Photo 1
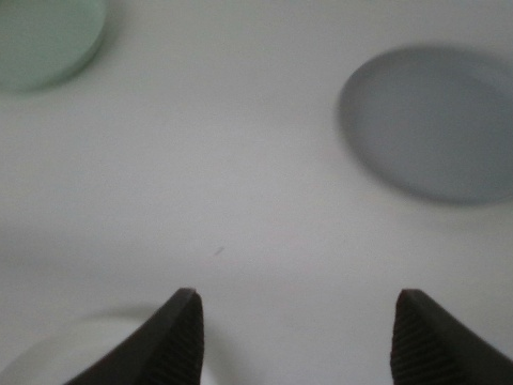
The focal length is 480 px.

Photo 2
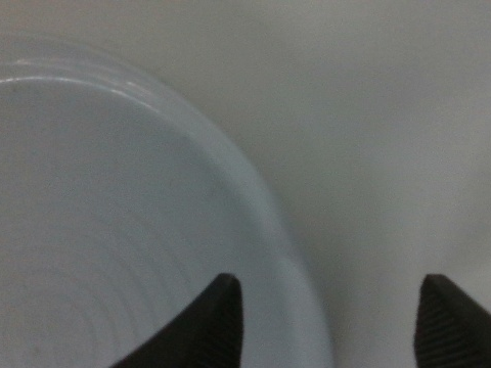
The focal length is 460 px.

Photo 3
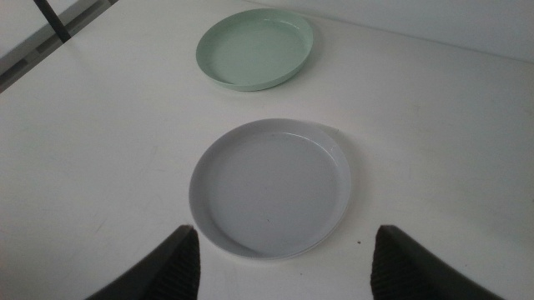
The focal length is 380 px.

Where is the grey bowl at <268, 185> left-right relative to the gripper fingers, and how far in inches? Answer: Left 0.2 in
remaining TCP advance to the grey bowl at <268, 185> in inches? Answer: 12.3 in
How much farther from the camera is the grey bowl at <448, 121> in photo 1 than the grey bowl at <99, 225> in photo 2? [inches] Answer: 11.0 in
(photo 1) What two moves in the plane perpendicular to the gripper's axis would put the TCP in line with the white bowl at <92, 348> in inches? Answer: Left 5.7 in / down 6.6 in
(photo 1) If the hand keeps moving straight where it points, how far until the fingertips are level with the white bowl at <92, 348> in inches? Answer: 8.0 in
